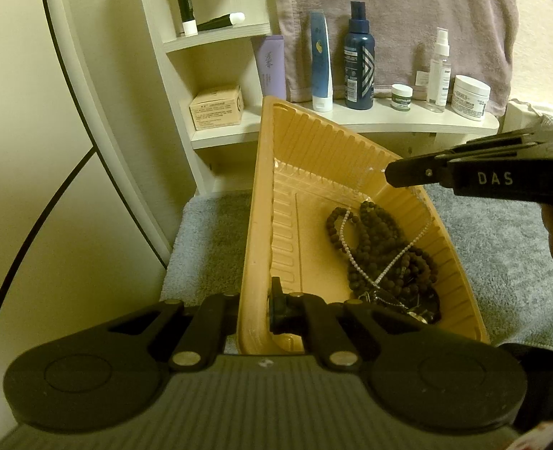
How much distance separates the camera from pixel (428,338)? Roughly 6.4 cm.
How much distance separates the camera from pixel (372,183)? Roughly 34.2 cm.
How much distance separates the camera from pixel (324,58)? Roughly 28.4 cm.
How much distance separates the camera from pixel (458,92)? Roughly 30.7 cm.
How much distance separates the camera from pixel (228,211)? Roughly 35.9 cm.
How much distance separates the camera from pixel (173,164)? Roughly 45.8 cm.
